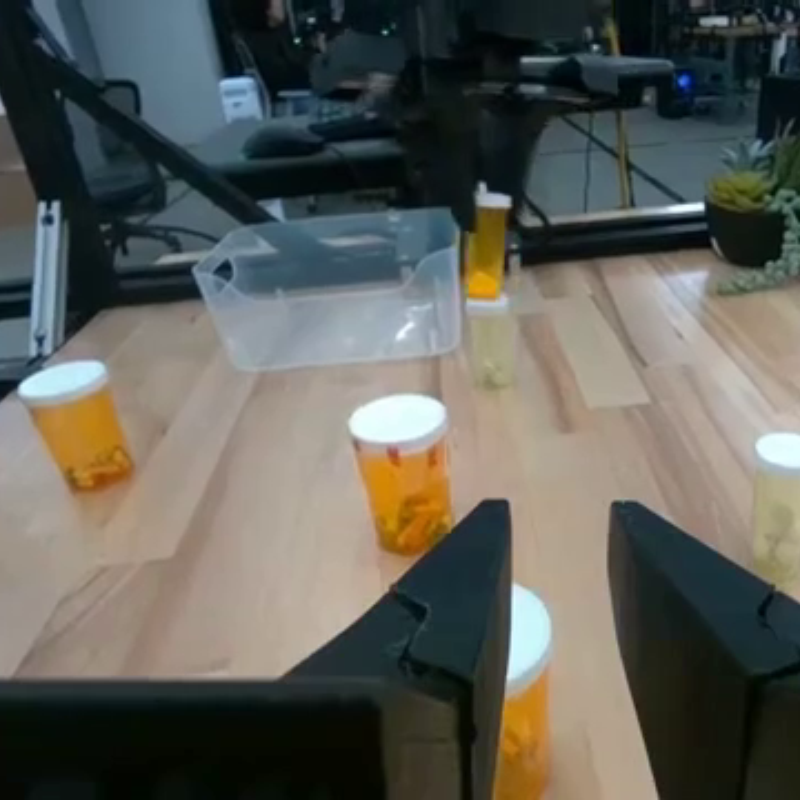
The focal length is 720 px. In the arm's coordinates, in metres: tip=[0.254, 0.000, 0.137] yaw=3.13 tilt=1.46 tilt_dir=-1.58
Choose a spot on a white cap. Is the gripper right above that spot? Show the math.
White cap: at (67, 381)
Where the gripper would land: below the image
Offset right in the image ≈ -0.258 m
Offset up in the image ≈ 0.272 m
Image right, in the arm's axes = (cos(yaw), sin(yaw)) = (cos(3.13), sin(3.13)) = (-1.000, 0.012)
Image up, in the arm's axes = (-sin(yaw), cos(yaw)) = (-0.012, -1.000)
Move = offset right * image right + offset up * image up = -0.258 * (-1.000, 0.012) + 0.272 * (-0.012, -1.000) = (0.255, -0.275) m
Target = tip + move = (0.254, 0.000) + (0.255, -0.275) = (0.509, -0.275) m
Distance to move = sqrt(0.255^2 + (-0.275)^2) = 0.375 m
Lined up (within 0.02 m)? 0.375 >= 0.02, so no
